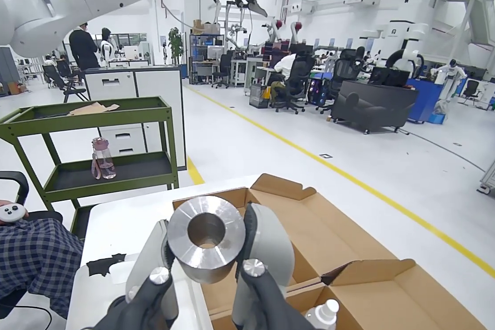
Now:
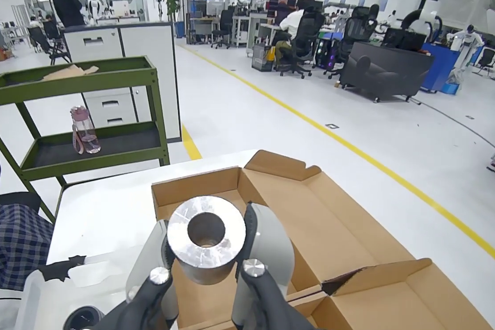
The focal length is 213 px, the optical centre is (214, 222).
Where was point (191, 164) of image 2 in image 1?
[200, 186]
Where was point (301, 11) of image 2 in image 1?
[293, 55]
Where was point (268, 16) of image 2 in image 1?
[263, 60]
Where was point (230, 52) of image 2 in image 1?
[229, 91]
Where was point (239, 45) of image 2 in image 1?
[237, 85]
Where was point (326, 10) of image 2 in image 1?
[316, 53]
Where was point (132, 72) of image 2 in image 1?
[150, 110]
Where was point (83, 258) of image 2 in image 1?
[124, 256]
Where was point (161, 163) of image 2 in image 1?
[169, 187]
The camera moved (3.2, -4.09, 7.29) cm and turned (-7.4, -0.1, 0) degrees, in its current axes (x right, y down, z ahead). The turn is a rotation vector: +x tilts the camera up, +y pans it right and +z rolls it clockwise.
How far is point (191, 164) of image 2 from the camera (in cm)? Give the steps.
In image 1: (200, 186)
Lens distortion: small
Corrected for the turn = (200, 186) rotated by (7.4, 0.1, 0) degrees = (200, 157)
Parallax in x = 200 - 191 = 9 px, too small to triangulate
Depth by eye: about 63.2 cm
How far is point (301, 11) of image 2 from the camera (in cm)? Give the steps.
In image 1: (293, 55)
Lens distortion: too large to triangulate
Depth by eye: about 322.7 cm
